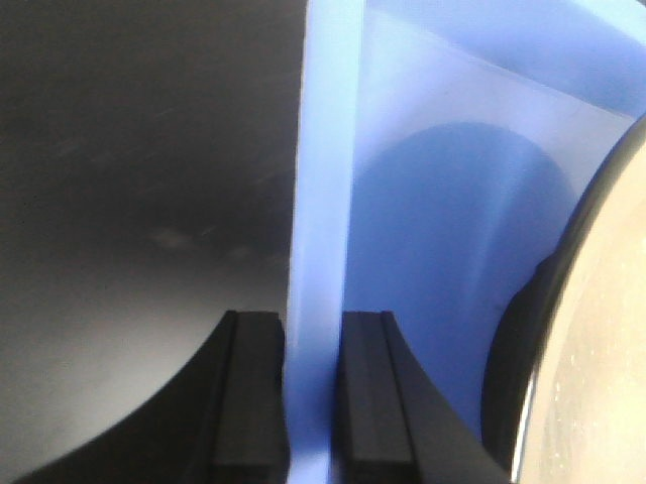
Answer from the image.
Q1. How far away does the tray near (424,253) sit from the point where this was shot? Round it.
A1. Looks like 18 cm.

Q2. depth of the point at (588,102)
Round it.
A2. 19 cm, roughly.

Q3. Give me the depth of the point at (311,142). Round it.
A3. 10 cm from the camera.

Q4. camera to the point at (249,299) distance pls
Round it.
A4. Roughly 33 cm from the viewpoint.

Q5. In this image, is the point at (86,445) over 4.2 cm away from the camera? Answer yes or no.
A5. Yes.

Q6. From the camera, how far is the point at (337,243)? Round it.
A6. Depth: 10 cm.

Q7. what depth is the point at (475,44) at
Round it.
A7. Close to 17 cm.

Q8. What's the distance to the point at (139,64) from the camera position? Round it.
A8. That's 30 cm.

